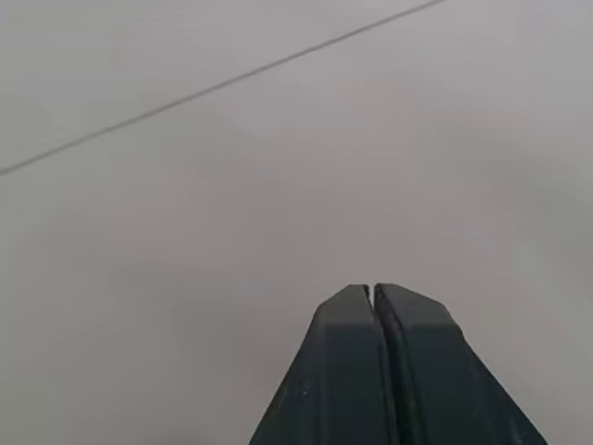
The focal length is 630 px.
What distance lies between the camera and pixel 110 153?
235 millimetres

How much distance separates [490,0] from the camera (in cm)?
29.7

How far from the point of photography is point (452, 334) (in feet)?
0.24

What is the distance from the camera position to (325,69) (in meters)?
0.26

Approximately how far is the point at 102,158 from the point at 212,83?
5.8 centimetres

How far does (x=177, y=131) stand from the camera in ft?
0.79

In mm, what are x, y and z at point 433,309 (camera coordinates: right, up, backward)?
(18, -11, -80)

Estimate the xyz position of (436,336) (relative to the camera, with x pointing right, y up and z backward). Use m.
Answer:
(0.017, -0.014, -0.073)

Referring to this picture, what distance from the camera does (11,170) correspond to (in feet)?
0.76

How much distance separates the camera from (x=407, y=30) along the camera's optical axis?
0.28 meters

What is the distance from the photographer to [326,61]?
10.56 inches

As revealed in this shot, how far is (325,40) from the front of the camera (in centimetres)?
27.9

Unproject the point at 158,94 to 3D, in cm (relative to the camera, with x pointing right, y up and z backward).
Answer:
(-5.6, 5.2, -25.9)
